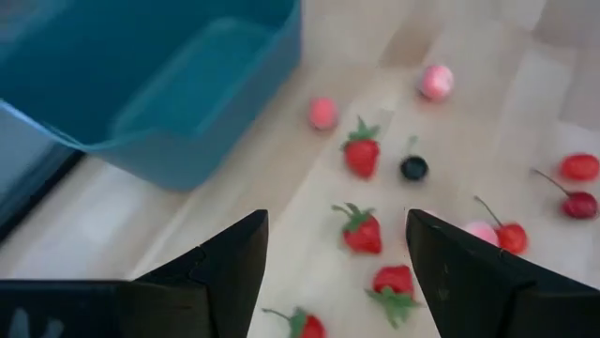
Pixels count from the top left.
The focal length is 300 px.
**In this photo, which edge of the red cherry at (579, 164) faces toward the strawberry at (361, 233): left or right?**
left

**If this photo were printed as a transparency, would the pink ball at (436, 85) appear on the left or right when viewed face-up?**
right

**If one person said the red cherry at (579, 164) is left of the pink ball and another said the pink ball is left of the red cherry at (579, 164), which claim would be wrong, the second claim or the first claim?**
the first claim

